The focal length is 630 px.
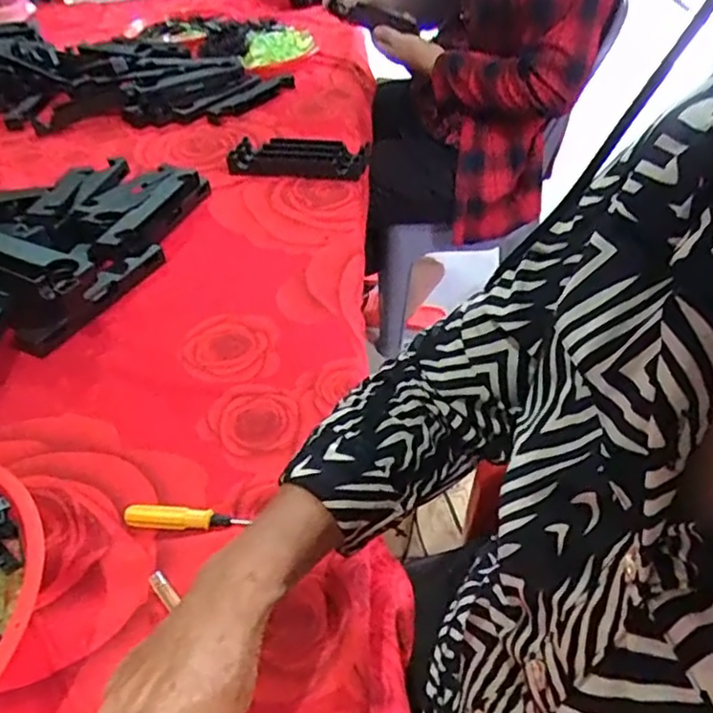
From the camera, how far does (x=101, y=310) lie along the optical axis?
0.708 meters

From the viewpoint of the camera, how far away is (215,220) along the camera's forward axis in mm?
857

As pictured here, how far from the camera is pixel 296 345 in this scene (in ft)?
2.167

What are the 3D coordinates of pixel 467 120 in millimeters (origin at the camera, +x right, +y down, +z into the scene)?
(188, -398, 1072)

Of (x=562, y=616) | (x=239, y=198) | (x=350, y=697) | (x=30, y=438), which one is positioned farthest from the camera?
(x=239, y=198)

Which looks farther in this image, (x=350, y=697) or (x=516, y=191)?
(x=516, y=191)

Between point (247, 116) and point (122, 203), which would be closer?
point (122, 203)

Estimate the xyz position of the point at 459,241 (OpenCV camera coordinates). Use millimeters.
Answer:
(193, -216, 1192)

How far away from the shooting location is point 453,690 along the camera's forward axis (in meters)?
0.403

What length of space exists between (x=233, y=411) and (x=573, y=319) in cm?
36.6

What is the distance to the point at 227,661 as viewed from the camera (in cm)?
30.6

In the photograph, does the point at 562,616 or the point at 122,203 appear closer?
the point at 562,616

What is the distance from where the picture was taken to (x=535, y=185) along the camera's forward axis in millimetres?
1125

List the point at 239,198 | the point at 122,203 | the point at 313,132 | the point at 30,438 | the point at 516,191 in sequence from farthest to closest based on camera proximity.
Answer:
1. the point at 516,191
2. the point at 313,132
3. the point at 239,198
4. the point at 122,203
5. the point at 30,438

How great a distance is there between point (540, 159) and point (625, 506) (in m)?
0.978

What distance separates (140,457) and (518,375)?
1.118ft

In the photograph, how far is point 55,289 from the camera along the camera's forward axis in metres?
0.634

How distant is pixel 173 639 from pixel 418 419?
0.607 ft

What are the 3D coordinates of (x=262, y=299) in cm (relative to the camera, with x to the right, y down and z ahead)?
(-10.7, -6.5, 72.1)

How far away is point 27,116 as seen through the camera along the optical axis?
113.8 centimetres

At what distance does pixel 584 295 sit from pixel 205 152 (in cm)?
88.2

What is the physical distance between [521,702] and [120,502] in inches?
13.40

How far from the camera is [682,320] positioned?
0.659 ft
